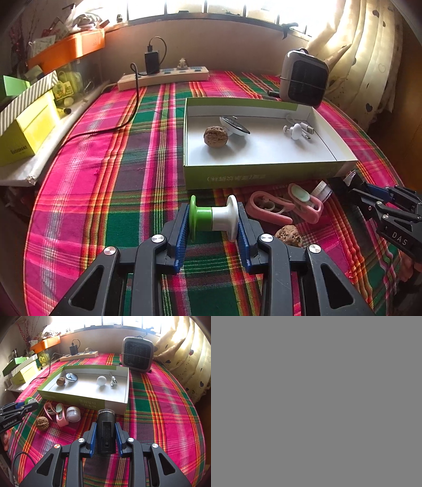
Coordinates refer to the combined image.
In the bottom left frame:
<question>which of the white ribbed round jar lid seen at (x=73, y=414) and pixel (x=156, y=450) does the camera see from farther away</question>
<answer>the white ribbed round jar lid seen at (x=73, y=414)</answer>
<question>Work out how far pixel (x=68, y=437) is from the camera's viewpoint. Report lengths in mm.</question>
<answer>127mm</answer>
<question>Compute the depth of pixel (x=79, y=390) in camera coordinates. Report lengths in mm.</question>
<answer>208mm</answer>
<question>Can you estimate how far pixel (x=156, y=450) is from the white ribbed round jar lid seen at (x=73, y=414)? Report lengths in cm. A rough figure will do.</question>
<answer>13cm</answer>
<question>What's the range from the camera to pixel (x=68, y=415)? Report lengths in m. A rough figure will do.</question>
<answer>0.13m</answer>
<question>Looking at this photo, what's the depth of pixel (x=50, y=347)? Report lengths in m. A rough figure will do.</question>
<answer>0.40m</answer>
